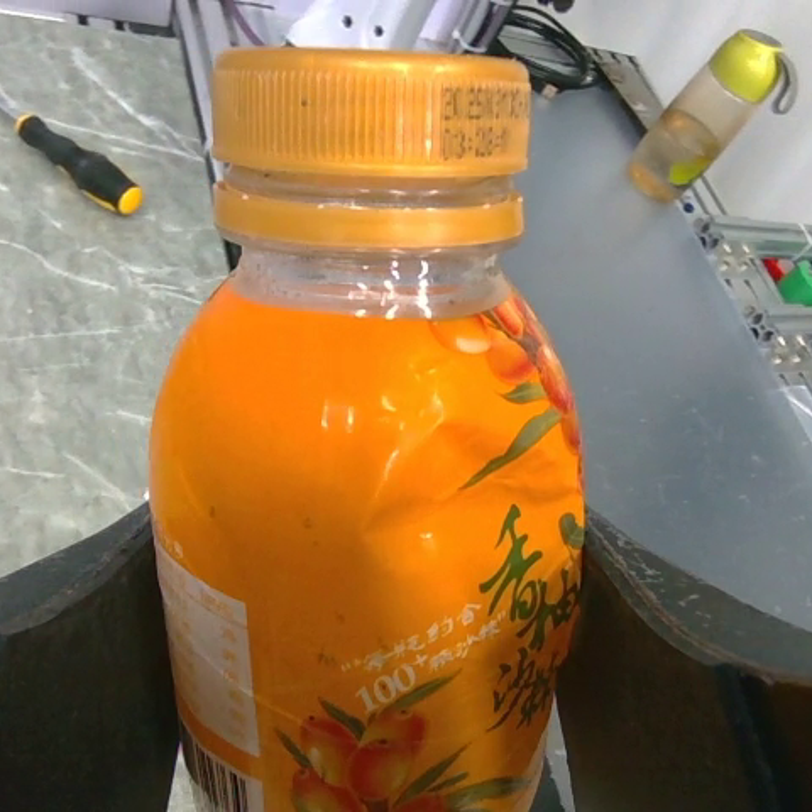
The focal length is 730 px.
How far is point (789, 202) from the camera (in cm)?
128.6
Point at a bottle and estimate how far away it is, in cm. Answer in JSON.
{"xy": [366, 444], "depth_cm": 8.2}
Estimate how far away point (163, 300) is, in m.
0.496
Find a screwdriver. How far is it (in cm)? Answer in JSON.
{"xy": [92, 170], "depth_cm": 49.6}
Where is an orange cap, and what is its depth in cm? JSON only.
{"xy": [374, 114], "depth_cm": 7.5}
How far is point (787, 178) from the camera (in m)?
1.288
